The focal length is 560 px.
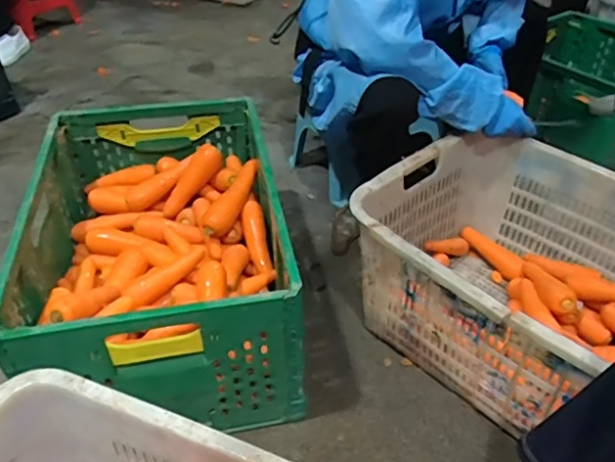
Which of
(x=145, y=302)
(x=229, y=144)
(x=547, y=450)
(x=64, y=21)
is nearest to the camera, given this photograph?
(x=547, y=450)

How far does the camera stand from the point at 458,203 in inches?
45.73

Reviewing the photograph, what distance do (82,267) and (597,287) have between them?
95.0 cm

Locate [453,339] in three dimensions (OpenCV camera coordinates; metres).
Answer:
(0.228, 0.169, 0.863)

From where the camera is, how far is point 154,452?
25.20 inches

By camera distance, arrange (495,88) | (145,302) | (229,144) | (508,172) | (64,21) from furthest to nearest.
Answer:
(64,21), (229,144), (508,172), (495,88), (145,302)

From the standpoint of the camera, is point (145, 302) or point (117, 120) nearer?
point (145, 302)

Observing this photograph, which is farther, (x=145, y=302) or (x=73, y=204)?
(x=73, y=204)

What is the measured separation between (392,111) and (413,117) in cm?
4.3

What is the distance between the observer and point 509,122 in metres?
1.019

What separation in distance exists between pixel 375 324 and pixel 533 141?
458 mm

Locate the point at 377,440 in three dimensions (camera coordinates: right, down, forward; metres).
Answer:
(0.113, 0.335, 0.886)

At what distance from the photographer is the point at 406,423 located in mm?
908

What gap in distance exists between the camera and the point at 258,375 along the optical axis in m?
0.821

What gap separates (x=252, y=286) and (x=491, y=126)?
0.528m

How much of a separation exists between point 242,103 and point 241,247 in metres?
0.317

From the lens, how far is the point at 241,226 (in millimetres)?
1097

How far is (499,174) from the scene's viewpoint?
1126 mm

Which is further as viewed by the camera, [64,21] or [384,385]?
[64,21]

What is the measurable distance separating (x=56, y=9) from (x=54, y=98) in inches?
28.24

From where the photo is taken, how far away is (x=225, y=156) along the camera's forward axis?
1262 millimetres

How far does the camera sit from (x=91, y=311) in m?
0.831

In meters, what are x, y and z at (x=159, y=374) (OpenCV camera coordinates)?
(-0.206, 0.200, 0.785)
